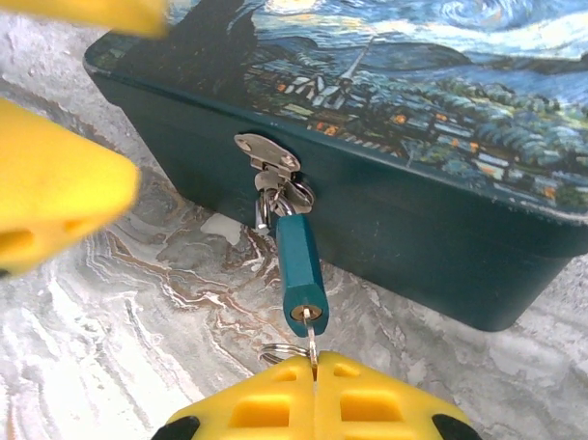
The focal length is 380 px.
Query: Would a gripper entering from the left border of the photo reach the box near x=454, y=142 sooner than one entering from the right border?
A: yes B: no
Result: B
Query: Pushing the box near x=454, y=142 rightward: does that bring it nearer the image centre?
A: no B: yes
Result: A
